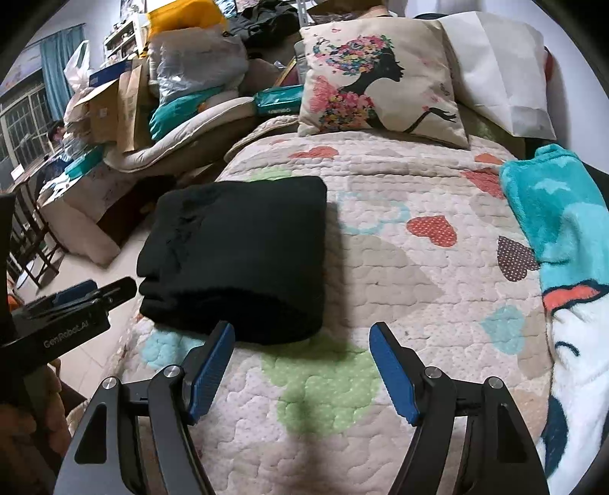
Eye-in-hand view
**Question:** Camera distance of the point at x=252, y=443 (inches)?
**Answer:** 4.9 inches.

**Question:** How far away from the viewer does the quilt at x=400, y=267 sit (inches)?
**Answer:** 8.6 inches.

